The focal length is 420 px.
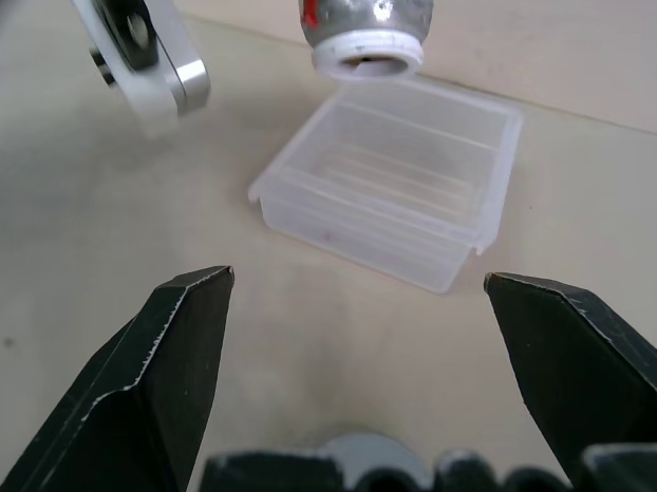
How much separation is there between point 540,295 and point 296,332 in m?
0.120

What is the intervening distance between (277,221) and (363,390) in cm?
9.5

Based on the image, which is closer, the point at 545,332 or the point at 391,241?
the point at 545,332

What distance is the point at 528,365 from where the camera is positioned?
0.084 metres

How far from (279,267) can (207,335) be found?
4.84 inches

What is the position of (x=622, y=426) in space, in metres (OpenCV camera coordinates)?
(0.044, 0.027, 0.062)

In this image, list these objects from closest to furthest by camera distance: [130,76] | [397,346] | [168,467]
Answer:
[168,467], [130,76], [397,346]

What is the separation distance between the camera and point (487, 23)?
29.4 cm

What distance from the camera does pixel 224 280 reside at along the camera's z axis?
96mm

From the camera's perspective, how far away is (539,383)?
0.080 m

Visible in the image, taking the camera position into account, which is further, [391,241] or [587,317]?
[391,241]

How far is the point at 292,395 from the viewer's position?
16.4 centimetres

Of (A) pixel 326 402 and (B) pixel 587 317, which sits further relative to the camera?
(A) pixel 326 402

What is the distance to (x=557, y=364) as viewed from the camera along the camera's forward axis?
0.075 metres

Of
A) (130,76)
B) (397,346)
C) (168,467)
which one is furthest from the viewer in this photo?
(397,346)

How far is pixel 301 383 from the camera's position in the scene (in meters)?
0.168

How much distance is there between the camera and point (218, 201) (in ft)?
0.753

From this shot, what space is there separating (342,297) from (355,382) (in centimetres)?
4.3

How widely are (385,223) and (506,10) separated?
0.200 m

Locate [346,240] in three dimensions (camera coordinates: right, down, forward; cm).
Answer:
(0.9, -0.3, 20.6)

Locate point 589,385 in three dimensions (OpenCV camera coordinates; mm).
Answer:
(43, 23, 68)

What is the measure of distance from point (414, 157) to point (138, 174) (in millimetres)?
165

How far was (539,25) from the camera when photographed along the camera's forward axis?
0.285 metres
